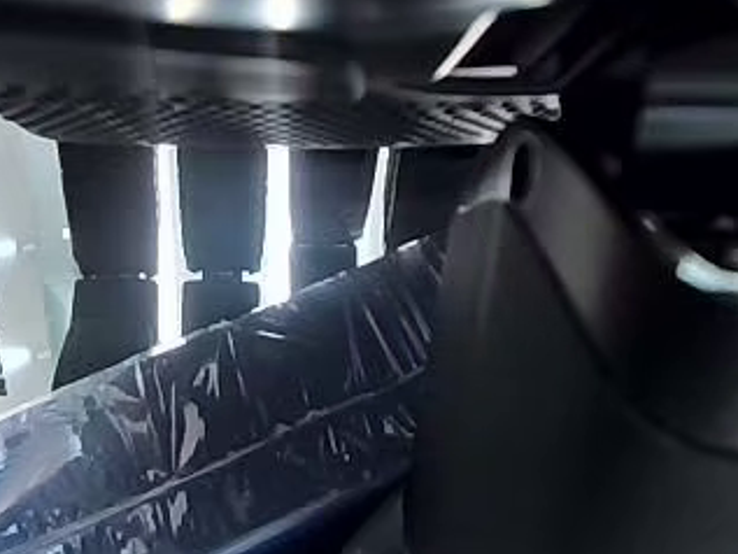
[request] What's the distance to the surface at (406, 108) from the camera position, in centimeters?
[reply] ~6.5 centimeters
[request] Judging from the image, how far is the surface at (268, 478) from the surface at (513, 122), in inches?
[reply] ~1.9 inches
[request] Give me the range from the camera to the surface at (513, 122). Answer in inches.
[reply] ~2.3 inches
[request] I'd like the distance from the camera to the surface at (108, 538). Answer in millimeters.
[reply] ~74 millimeters
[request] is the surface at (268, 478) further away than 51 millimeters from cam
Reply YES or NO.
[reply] YES
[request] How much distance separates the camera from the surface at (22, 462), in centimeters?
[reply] ~7.8 centimeters
